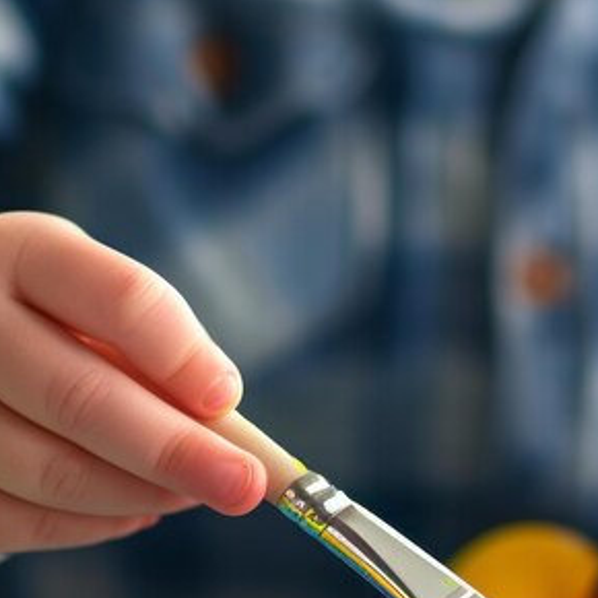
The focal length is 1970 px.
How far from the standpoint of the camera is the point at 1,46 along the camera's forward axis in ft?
3.32

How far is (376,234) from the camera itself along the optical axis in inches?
41.0

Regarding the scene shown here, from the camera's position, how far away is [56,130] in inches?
42.5

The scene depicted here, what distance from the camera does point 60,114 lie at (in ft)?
3.54

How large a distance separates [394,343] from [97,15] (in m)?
0.23

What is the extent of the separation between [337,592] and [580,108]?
29 cm

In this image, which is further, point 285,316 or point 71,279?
point 285,316

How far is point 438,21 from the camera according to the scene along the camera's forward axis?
1.03m

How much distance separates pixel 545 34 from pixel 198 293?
8.9 inches

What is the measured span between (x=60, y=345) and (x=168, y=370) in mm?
42

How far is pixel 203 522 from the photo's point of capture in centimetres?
106

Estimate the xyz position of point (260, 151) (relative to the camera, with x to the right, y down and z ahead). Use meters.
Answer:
(-0.02, -0.08, 1.05)

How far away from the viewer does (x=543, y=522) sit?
1.04 m

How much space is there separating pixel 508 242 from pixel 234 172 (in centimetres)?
15

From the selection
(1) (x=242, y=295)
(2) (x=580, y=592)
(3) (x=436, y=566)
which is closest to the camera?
(3) (x=436, y=566)

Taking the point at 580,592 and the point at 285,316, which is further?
the point at 285,316

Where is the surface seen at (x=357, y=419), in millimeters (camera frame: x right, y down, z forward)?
(31, 64, 1047)

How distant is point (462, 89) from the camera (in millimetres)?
1040

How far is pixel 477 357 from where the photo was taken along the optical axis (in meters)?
1.05

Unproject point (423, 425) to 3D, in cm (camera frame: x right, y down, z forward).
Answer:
(7, 7, 105)

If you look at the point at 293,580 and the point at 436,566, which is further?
the point at 293,580

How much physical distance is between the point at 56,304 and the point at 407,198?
53 cm

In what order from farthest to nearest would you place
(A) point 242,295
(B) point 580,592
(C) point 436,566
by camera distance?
1. (A) point 242,295
2. (B) point 580,592
3. (C) point 436,566
